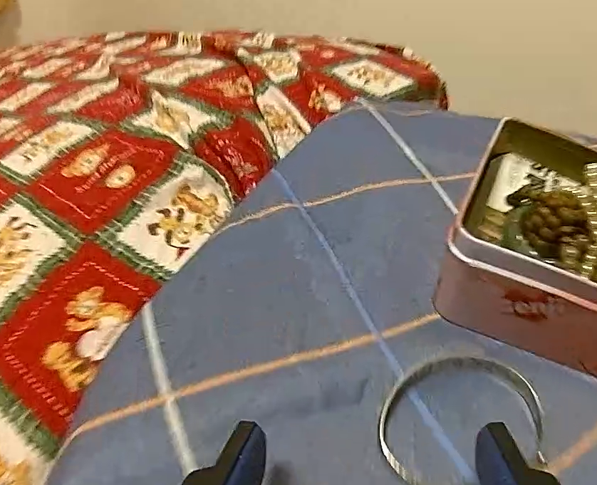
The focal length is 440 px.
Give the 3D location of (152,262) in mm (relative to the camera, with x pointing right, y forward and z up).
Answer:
(-81, 234, -9)

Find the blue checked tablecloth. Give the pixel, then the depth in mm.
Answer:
(292, 268), 206 mm

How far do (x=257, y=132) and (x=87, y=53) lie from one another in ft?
1.75

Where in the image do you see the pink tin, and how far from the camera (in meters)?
[578,332], 0.154 meters

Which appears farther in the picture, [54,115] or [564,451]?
[54,115]

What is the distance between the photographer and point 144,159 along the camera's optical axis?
0.970ft

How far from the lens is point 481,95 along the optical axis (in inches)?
51.06

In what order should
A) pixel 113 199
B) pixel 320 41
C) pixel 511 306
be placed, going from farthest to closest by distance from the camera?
pixel 320 41 > pixel 113 199 > pixel 511 306

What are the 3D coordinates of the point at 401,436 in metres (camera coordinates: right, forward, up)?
(0.037, 0.146, -0.071)

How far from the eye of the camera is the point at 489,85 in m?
1.26

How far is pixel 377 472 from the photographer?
13.4cm

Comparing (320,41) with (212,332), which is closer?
(212,332)

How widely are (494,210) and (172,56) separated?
43.6 cm

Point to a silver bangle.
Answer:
[386,418]

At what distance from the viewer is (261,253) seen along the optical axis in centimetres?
21.2

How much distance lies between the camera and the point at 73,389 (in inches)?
6.93

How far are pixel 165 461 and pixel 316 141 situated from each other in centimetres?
22.2

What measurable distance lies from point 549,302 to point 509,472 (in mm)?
96

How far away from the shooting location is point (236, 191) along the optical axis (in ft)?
0.92

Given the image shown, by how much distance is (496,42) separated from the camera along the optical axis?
1.17 meters
